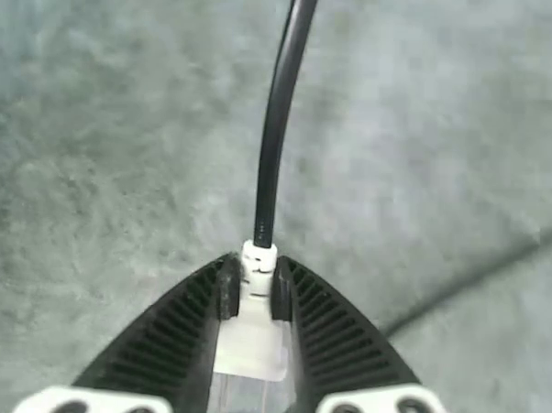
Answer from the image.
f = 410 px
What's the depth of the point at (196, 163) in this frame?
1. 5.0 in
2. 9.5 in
1. 5.0 in
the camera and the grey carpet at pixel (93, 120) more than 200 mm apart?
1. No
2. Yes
1. No
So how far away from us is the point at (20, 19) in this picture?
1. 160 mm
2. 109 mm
2. 109 mm
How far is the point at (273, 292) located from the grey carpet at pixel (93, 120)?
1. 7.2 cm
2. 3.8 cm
1. 7.2 cm
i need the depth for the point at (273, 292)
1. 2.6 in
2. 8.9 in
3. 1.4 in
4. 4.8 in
4. 4.8 in
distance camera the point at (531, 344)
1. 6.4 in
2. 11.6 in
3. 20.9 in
1. 6.4 in
